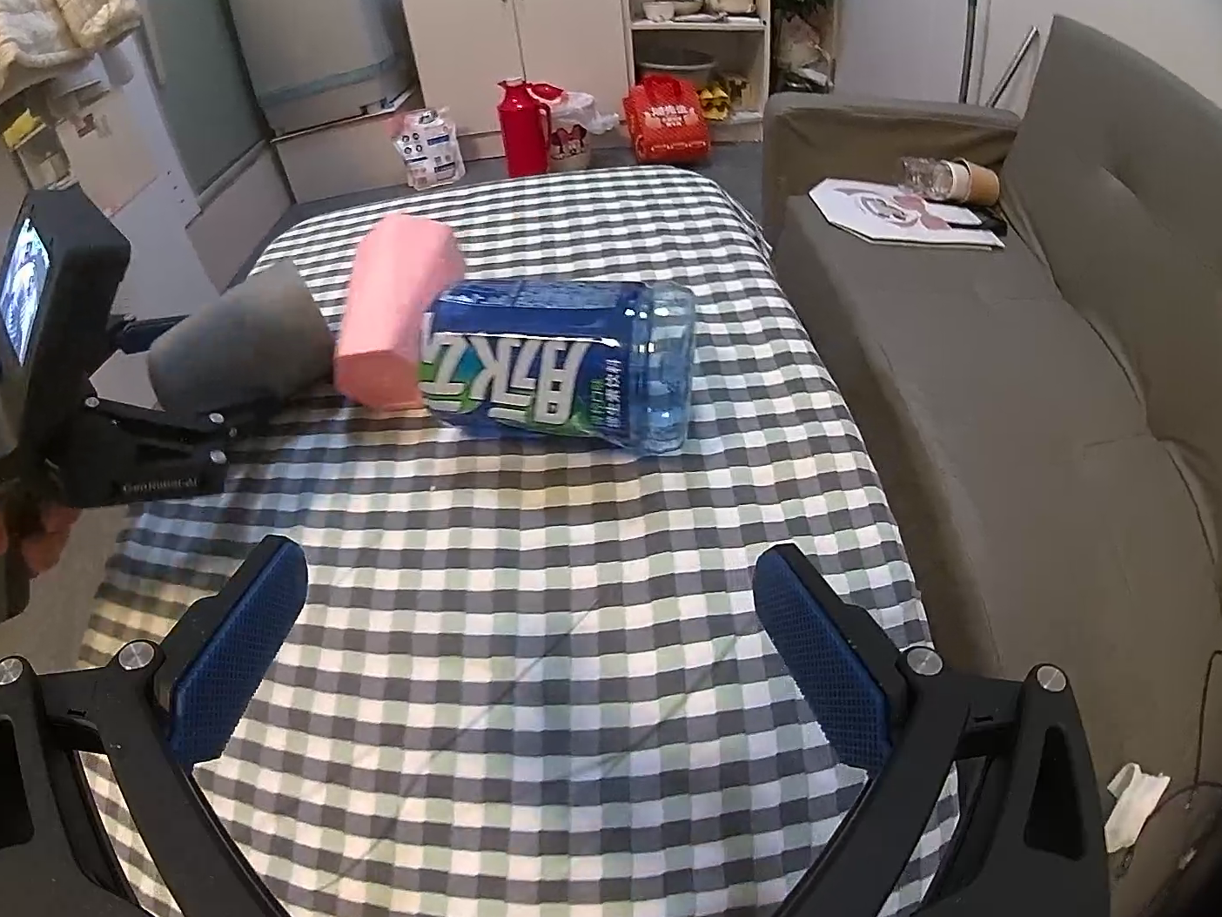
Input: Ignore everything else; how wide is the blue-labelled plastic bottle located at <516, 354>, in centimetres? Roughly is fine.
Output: 6 centimetres
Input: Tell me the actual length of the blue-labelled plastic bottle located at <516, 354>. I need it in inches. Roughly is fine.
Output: 4 inches
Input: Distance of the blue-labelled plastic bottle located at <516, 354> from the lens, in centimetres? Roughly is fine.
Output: 21 centimetres
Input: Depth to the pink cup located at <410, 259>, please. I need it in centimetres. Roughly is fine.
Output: 27 centimetres
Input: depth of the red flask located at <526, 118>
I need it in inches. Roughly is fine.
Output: 53 inches
